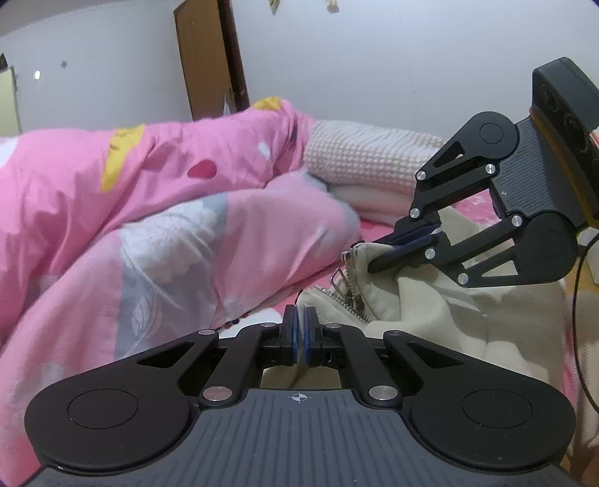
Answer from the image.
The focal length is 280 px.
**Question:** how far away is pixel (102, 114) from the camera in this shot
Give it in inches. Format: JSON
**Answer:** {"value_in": 64.9}

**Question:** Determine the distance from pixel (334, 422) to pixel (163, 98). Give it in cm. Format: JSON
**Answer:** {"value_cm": 270.6}

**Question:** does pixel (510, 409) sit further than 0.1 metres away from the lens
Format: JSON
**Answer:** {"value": false}

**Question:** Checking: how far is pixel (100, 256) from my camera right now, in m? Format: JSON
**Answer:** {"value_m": 0.252}

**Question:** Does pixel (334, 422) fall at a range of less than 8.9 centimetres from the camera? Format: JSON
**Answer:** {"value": true}

